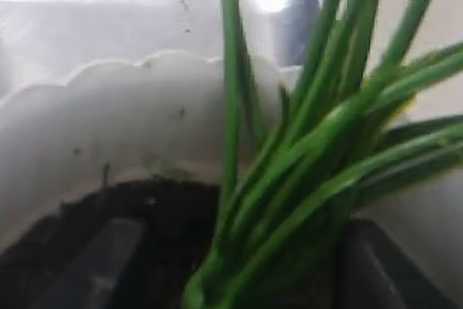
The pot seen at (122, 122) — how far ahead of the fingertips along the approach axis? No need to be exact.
34 mm.
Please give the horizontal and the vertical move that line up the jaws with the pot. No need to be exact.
Left: 25 mm, up: 13 mm.
